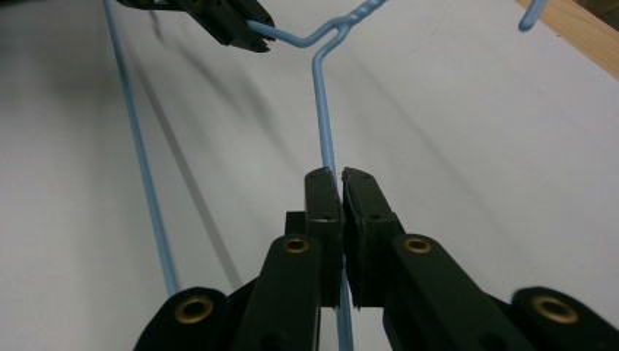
The picture puts pixel <44, 303> at a depth of 14.7 cm.
From the look of it, pixel <194, 281> is 15.5 cm from the camera.
The camera is separated from pixel <234, 163> by 18.8 cm.
The camera is separated from pixel <64, 108> by 20.0 cm.
The camera's distance to pixel <612, 249> comes out to 17.3 cm.
